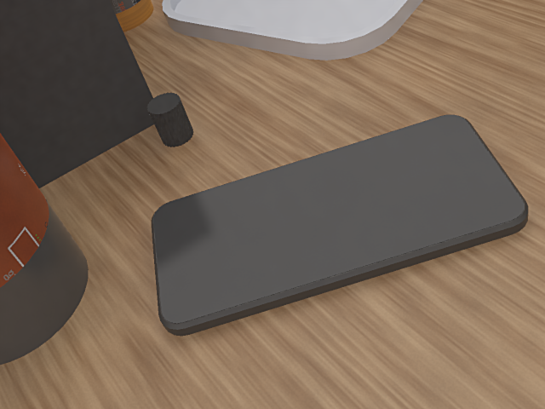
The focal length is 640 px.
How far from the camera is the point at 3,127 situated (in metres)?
0.333

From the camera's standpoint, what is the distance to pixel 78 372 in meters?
0.269

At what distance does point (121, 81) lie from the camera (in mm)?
353

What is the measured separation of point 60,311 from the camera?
285 millimetres

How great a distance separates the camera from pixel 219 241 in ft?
0.952

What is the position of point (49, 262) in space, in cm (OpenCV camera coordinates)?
(-9.5, 2.5, 27.5)

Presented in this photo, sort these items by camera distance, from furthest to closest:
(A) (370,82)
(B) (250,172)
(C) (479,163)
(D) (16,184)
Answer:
(A) (370,82)
(B) (250,172)
(C) (479,163)
(D) (16,184)

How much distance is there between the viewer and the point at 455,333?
24.1 cm

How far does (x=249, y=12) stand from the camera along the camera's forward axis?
0.438 metres

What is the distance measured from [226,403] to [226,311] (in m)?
0.037

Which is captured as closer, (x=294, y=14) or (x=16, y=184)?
(x=16, y=184)

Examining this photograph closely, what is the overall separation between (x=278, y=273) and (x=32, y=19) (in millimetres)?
173

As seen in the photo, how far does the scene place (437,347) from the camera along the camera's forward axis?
238 millimetres

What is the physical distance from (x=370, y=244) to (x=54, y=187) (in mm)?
189

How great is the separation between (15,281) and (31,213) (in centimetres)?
2.8

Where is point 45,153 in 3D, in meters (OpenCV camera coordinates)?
(-0.125, -0.028, 0.353)

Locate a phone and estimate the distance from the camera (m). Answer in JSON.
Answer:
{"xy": [329, 222], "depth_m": 0.282}

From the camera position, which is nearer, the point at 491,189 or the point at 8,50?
the point at 491,189
